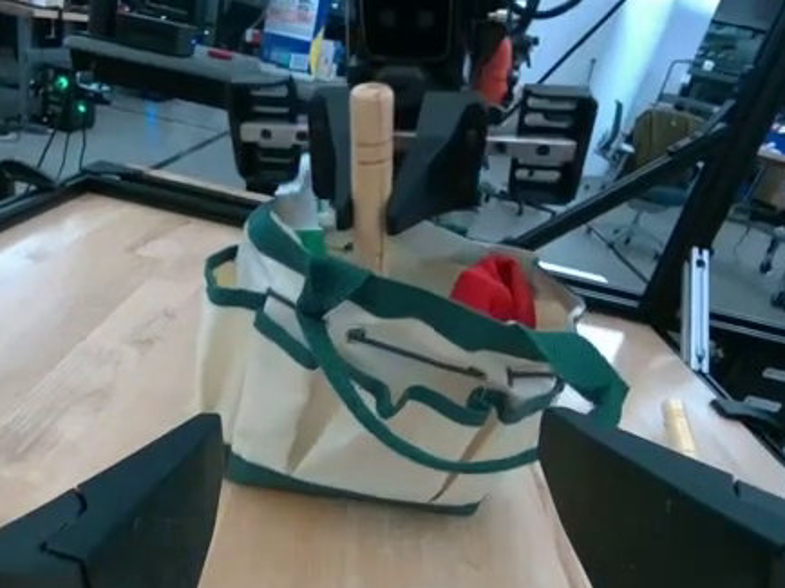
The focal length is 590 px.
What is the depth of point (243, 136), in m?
0.317
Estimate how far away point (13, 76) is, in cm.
445.9
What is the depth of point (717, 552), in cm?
6.5
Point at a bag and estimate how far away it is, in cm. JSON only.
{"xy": [380, 391], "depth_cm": 25.3}
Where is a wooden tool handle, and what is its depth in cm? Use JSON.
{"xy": [373, 96], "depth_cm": 21.0}
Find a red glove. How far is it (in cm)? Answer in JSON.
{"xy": [492, 286], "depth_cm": 29.6}
